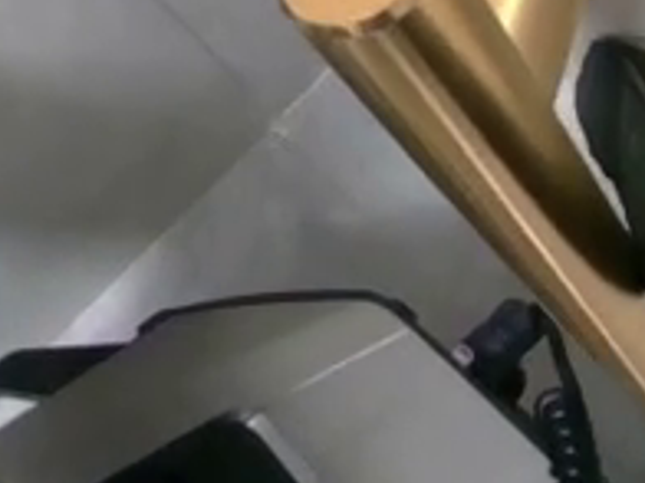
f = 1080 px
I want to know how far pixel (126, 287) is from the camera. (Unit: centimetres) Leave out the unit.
97.4
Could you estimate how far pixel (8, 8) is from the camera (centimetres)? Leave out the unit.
72.2
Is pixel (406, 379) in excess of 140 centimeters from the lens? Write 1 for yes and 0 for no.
0
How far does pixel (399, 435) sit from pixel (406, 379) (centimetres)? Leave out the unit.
3.2
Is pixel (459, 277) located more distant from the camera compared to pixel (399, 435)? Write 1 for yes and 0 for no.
1
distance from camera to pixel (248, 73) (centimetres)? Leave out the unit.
89.2
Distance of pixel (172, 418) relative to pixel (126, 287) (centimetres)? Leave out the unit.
30.0
